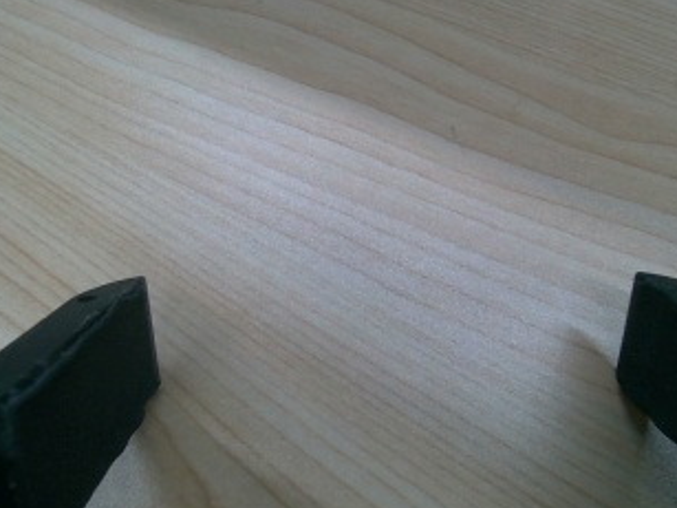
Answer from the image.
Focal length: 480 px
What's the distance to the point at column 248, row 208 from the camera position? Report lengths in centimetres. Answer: about 11.7 cm
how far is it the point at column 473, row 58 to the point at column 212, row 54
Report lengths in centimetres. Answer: about 7.6 cm
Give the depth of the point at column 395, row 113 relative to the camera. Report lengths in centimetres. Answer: about 12.9 cm
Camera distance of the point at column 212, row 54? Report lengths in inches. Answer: about 5.5 in
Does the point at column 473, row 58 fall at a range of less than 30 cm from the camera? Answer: yes
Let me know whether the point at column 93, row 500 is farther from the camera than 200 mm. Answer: no
